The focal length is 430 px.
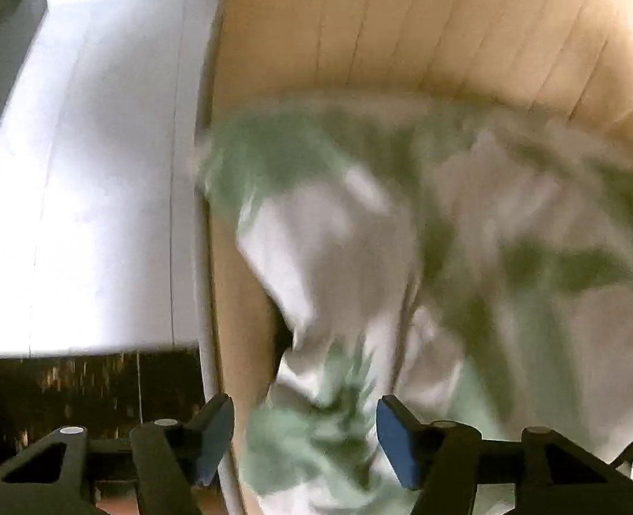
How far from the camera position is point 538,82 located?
38.5 centimetres

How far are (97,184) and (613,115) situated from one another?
0.91m

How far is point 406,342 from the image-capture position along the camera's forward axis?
0.20 metres

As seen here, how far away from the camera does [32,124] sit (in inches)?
33.45

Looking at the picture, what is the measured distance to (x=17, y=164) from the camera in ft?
2.63

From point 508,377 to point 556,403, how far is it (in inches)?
1.47

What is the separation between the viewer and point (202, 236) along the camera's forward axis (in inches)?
7.74

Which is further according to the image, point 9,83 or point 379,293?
point 9,83

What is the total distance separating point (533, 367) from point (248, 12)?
29.5 centimetres

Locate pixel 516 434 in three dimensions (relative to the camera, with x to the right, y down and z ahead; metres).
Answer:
(0.106, 0.090, 0.195)

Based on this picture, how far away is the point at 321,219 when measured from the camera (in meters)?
0.19

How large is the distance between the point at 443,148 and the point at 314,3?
0.15 metres

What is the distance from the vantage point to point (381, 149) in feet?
0.77

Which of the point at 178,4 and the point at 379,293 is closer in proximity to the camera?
the point at 379,293

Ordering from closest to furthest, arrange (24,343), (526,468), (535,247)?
(526,468) → (535,247) → (24,343)

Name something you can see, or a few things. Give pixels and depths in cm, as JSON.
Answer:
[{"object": "tan chair", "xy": [420, 5], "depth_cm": 31.6}]

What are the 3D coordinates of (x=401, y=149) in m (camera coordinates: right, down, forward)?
(0.049, -0.063, 0.243)

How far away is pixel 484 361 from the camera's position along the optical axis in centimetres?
20.9
